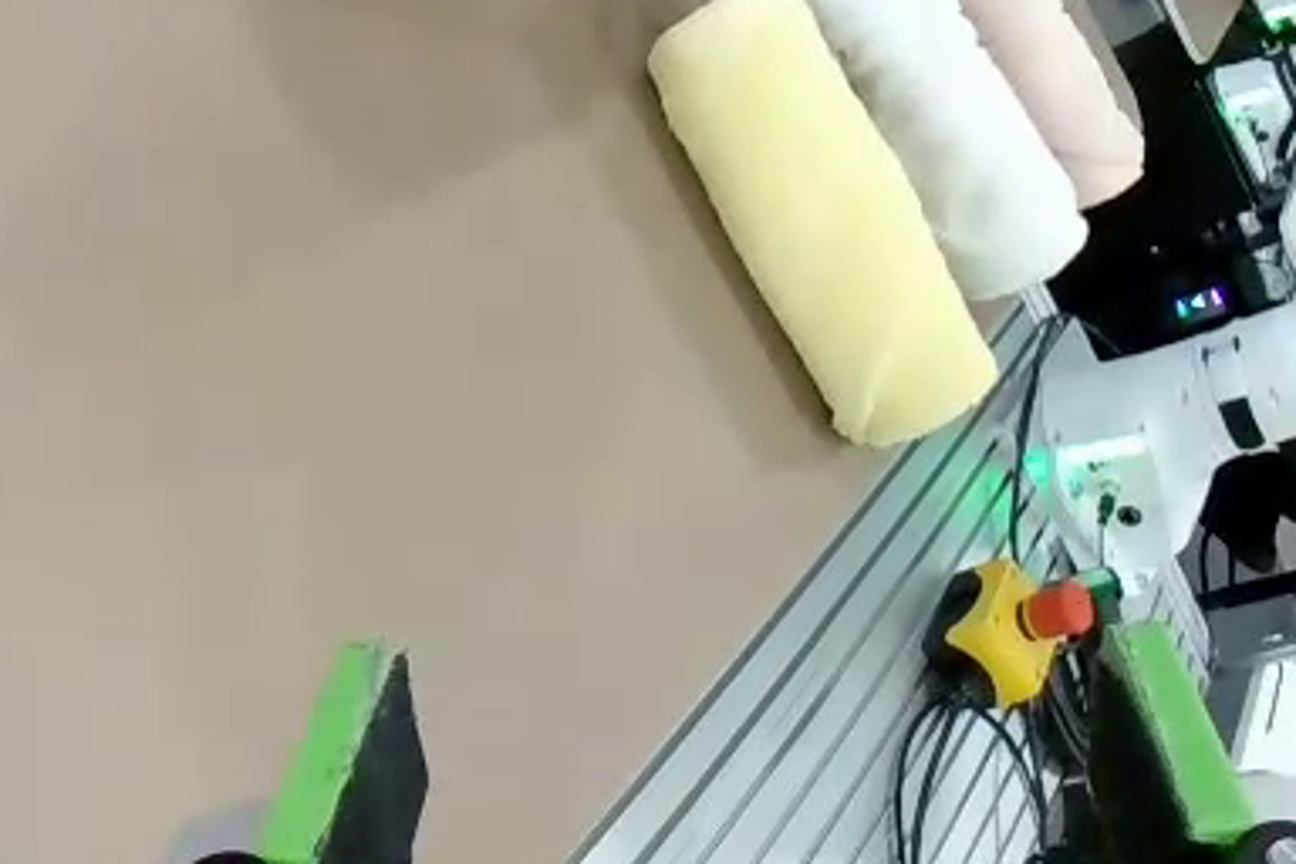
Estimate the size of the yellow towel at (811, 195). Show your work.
Physical span ≈ 20.7 cm
Opposite edges: (707, 9), (939, 424)
Span in pixels = √((939 - 707)² + (424 - 9)²) = 475 px
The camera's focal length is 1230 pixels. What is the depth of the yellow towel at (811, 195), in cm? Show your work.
Depth = focal length · physical span / span in pixels = 1230 · 20.7 / 475 = 53.6 cm
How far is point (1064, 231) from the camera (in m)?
0.66
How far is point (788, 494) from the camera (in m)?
0.53
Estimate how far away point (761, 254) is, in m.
0.54
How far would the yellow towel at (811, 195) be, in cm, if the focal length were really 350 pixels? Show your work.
Depth = focal length · physical span / span in pixels = 350 · 20.7 / 475 = 15.3 cm
